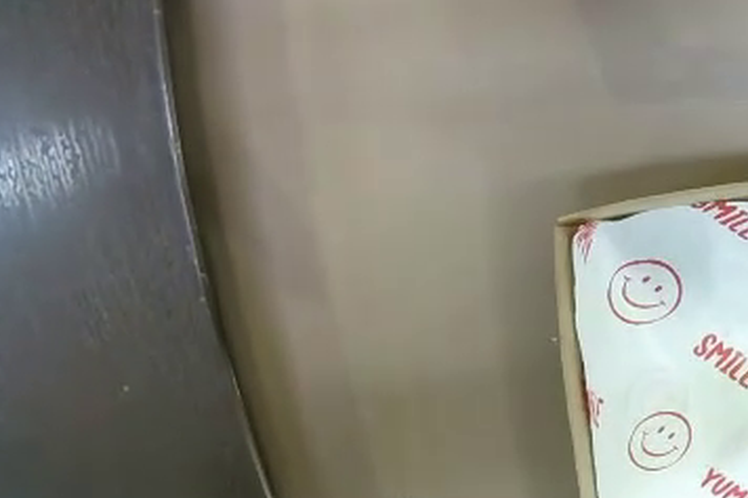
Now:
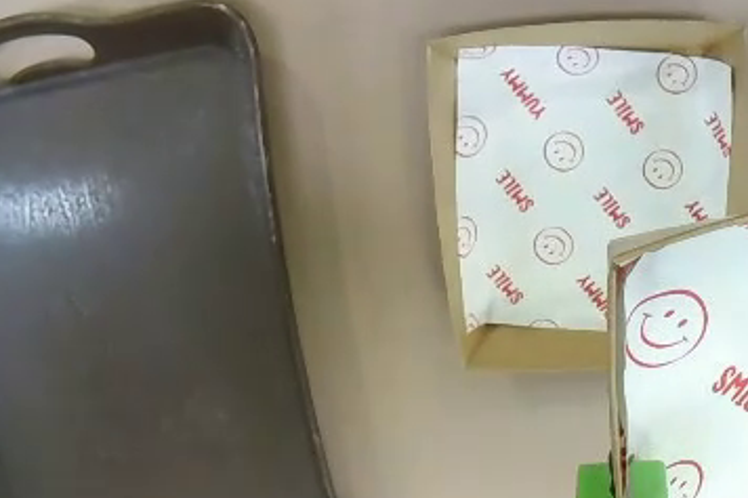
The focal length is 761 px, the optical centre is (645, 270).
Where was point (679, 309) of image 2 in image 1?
moved
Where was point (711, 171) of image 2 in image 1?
out of view
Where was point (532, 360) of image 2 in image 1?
out of view
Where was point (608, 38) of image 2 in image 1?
out of view
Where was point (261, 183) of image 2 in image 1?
out of view
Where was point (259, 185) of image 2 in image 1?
out of view
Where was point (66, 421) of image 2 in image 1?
out of view
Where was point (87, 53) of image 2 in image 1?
out of view
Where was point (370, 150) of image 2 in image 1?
out of view
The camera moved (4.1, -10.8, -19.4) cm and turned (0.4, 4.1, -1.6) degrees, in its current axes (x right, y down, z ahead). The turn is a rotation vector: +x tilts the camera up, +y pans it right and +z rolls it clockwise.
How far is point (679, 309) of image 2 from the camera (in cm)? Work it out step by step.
Same point in image 1: it moved, so can't triangulate
Depth ~ 14.0 cm
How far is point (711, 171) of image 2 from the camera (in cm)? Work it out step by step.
Same point in image 1: out of view, so can't triangulate
Depth ~ 34.1 cm
